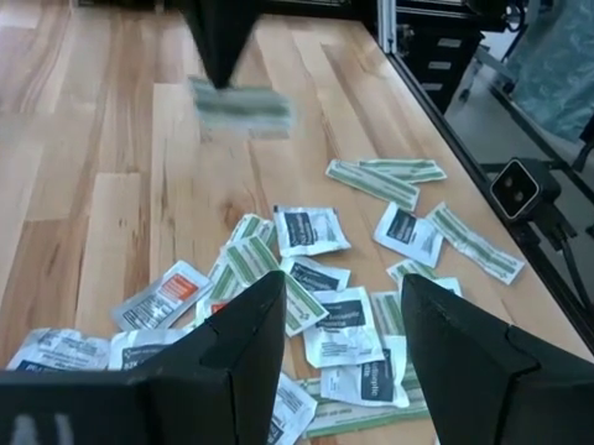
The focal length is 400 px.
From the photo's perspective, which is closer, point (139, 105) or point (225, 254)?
point (225, 254)

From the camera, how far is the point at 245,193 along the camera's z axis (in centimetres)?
35.3

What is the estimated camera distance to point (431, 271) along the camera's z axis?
0.32 metres

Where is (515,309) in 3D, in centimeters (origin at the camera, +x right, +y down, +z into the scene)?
(17.4, 6.9, 30.9)

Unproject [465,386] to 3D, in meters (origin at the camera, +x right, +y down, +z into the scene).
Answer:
(0.031, 0.030, 0.071)

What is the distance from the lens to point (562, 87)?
2082 mm

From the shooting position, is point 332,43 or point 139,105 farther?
point 332,43

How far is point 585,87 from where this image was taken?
78.06 inches

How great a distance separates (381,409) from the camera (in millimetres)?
242

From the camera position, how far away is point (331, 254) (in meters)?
0.32

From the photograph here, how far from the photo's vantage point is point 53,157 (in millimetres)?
349

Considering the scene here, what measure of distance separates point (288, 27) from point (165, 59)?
0.20m

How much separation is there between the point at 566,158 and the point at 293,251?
2.27m

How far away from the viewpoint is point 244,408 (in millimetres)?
63

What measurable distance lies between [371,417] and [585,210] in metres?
2.01

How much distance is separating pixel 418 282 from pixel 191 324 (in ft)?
0.66

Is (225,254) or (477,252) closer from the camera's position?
(225,254)
